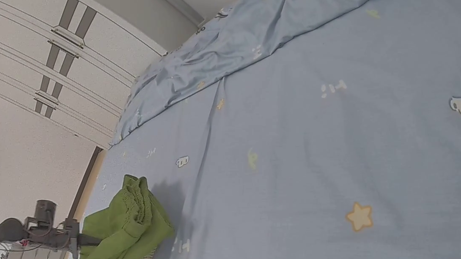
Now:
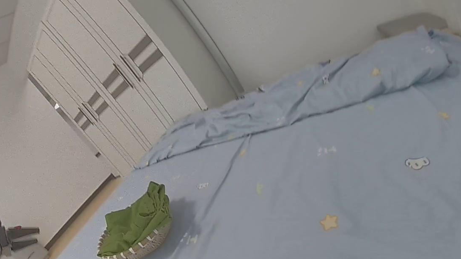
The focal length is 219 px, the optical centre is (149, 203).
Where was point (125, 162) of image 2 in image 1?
[103, 135]
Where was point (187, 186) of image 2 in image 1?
[166, 165]
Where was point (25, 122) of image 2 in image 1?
out of view
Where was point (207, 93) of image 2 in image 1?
[161, 36]
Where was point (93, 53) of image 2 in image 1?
[23, 39]
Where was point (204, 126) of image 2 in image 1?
[167, 78]
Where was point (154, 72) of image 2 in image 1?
[95, 33]
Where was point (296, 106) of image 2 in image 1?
[272, 27]
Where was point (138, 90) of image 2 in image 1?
[85, 59]
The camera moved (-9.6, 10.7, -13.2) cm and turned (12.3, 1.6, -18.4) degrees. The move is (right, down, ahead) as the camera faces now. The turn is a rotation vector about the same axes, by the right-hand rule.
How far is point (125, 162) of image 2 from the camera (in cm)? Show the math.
Same point in image 1: (103, 135)
Lens distortion: small
Without the rotation = (103, 135) rotated by (-12.3, -1.6, 18.4) degrees = (115, 172)
Disparity in x = 115 − 125 = -10 px
Pixels from centre = 115 − 149 = -34 px
Depth = (focal length × move right − pixels from centre × move ahead) ÷ disparity = (219 × (-9.6) − (-34) × (-13.2)) ÷ (-10) = (-2102.4 − 448.8) ÷ (-10) = -2551.2 ÷ (-10) = 255.1 cm
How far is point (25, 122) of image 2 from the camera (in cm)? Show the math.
Same point in image 1: out of view, so can't triangulate
Depth ≈ 324.2 cm
